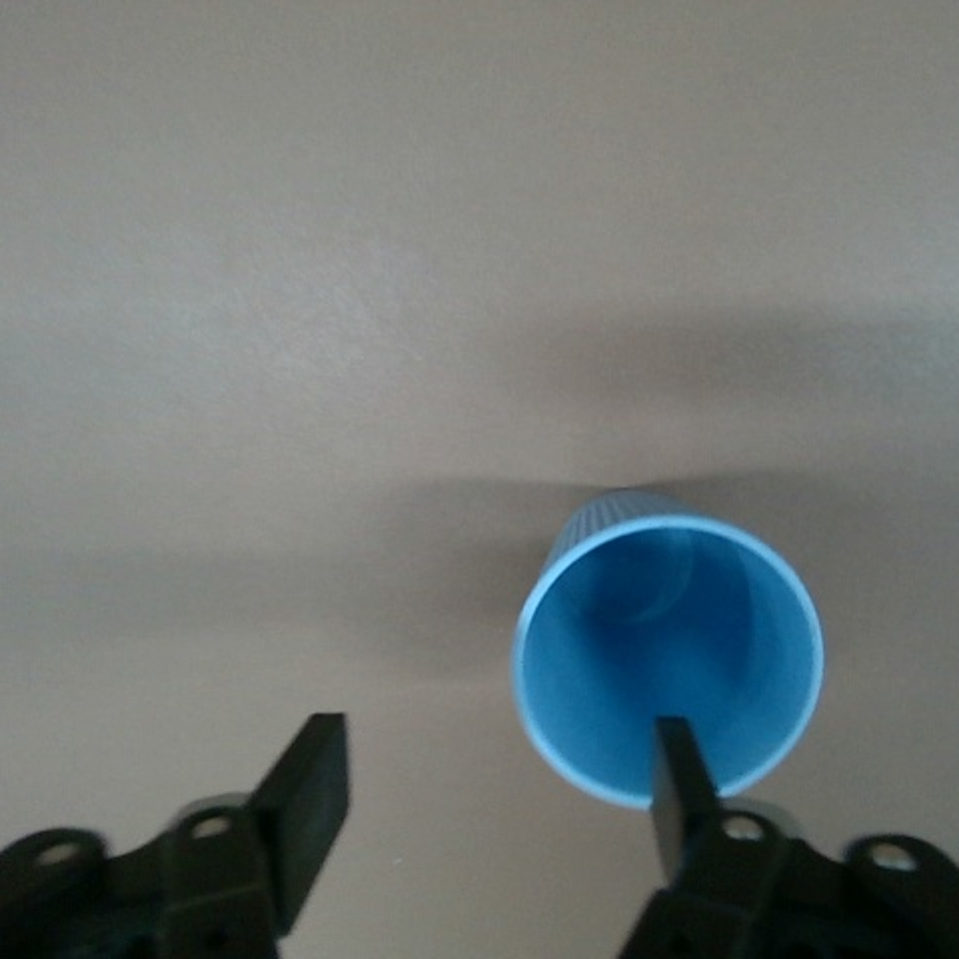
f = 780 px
What distance lies between the cup and the tips of the gripper, in cm? The cup is 15.9 centimetres away.
